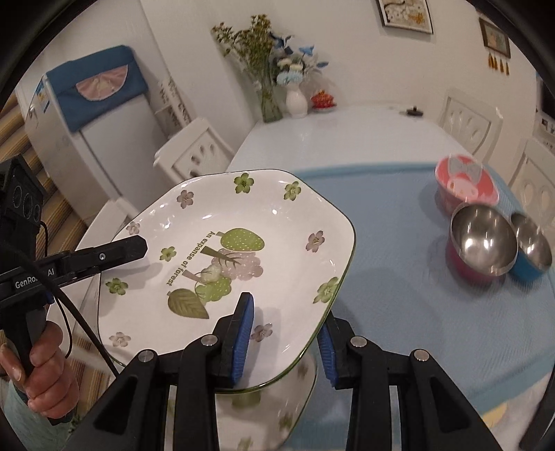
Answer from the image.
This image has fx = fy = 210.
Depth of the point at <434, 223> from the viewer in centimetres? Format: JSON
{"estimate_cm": 30.4}
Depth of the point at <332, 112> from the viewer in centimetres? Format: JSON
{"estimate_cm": 78.8}
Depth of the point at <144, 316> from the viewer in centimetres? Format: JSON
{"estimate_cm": 13.4}
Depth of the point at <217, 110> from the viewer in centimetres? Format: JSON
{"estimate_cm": 70.7}
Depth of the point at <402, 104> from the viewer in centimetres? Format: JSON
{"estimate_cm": 68.3}
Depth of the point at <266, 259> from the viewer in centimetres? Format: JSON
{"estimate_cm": 15.6}
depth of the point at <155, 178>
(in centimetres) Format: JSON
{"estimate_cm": 95.9}
